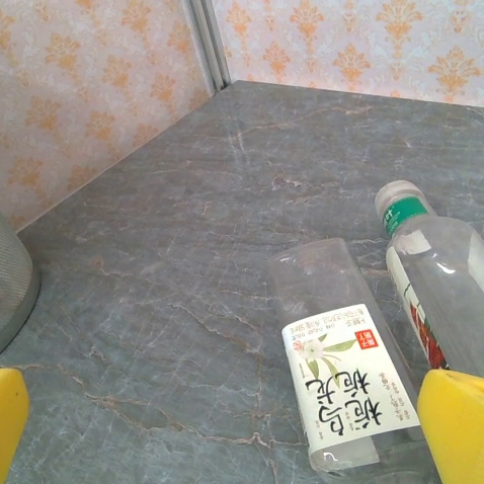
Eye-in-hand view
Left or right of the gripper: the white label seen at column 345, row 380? right
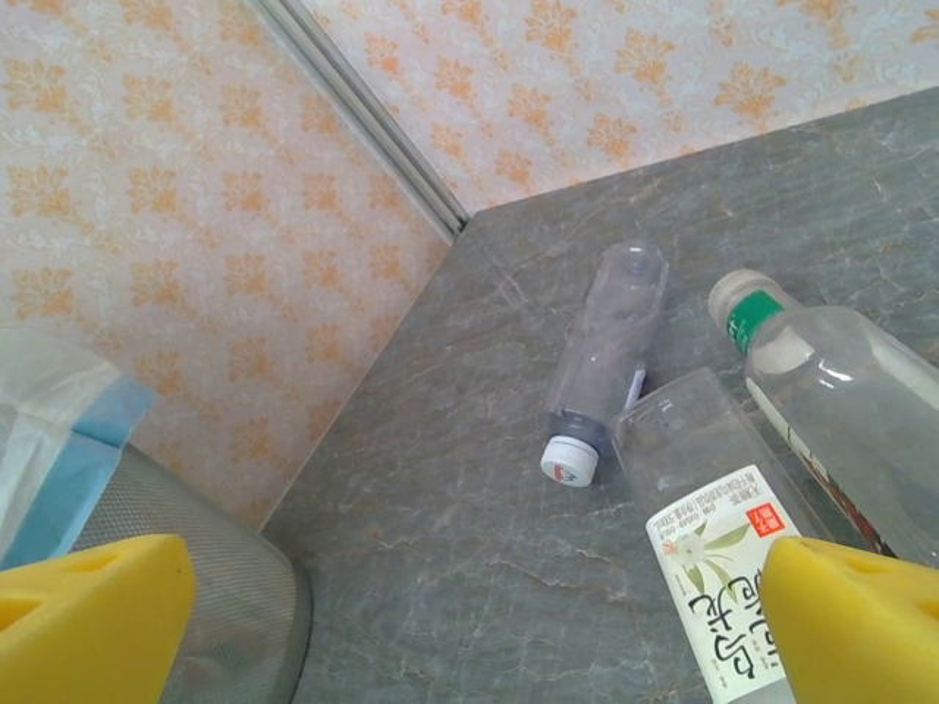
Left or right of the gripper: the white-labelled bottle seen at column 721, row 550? right
